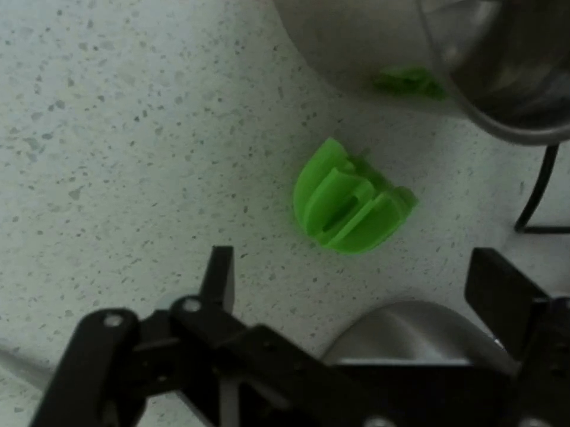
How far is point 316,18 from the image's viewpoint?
179 millimetres

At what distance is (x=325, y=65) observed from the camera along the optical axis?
0.679 ft

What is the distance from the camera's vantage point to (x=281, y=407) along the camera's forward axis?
79mm

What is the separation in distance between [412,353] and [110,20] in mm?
249

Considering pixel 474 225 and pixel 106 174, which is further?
pixel 474 225

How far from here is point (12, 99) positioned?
0.553 feet

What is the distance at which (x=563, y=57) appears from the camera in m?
0.22

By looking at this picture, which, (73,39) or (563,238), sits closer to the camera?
(73,39)

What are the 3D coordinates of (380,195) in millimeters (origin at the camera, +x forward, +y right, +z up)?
(212, 46, 9)

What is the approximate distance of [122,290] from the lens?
0.22 meters

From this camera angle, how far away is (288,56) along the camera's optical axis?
22.0 centimetres

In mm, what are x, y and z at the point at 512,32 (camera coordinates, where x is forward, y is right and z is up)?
(254, 129, 103)

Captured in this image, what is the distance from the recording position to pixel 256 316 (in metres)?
0.26

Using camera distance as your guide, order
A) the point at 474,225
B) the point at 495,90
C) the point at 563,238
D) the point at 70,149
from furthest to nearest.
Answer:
the point at 563,238, the point at 474,225, the point at 495,90, the point at 70,149

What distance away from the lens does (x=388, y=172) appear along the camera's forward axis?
0.912ft

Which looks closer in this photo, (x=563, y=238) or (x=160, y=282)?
(x=160, y=282)

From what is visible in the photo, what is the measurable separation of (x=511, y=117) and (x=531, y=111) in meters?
0.02

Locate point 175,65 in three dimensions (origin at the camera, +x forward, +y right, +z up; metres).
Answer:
(0.195, -0.049, 0.067)

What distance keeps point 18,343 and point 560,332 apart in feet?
0.70

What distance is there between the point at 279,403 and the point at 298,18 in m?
0.17

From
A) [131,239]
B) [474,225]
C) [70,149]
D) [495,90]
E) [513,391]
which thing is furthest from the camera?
[474,225]

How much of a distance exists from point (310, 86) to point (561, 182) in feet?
0.88

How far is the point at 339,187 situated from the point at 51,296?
14.5cm
